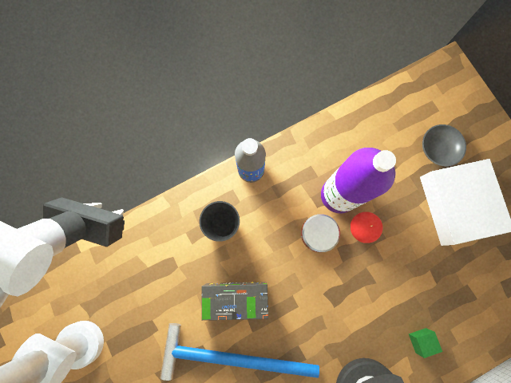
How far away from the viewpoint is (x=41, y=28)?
6.392 feet

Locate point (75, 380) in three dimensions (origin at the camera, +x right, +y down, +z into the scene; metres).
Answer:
(-0.389, 0.408, 0.780)

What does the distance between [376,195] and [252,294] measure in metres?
0.32

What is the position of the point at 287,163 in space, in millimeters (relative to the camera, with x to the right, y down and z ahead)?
(78, -66, 866)

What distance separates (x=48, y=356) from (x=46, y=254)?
10.82 inches

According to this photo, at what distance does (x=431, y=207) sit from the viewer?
0.83 m

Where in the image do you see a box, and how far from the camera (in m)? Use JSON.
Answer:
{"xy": [234, 301], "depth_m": 0.732}

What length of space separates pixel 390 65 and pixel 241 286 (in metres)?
1.63

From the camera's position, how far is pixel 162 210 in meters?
0.85

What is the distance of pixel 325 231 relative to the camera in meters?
0.80

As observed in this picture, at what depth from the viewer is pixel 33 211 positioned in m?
1.77

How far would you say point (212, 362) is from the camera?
0.77 m

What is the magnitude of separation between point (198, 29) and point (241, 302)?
1.66 meters

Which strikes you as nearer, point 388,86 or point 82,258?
point 82,258

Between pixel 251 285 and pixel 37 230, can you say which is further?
pixel 251 285

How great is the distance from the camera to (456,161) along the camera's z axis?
2.763 feet

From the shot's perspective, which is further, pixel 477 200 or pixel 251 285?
pixel 477 200

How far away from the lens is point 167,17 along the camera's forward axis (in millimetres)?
1959
